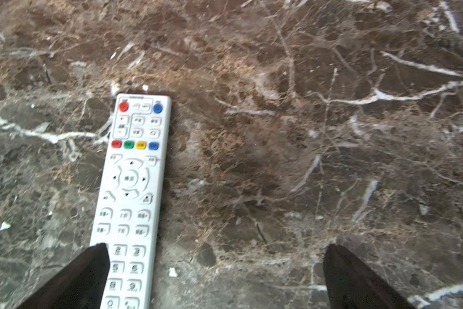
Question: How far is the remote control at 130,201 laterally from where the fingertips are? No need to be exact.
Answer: Left by 0.07 metres

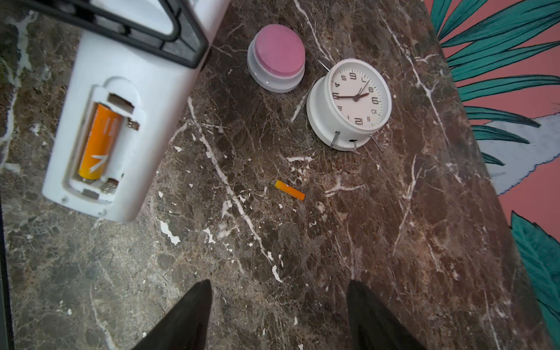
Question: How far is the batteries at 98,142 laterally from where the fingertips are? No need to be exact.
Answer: Left by 0.09 metres

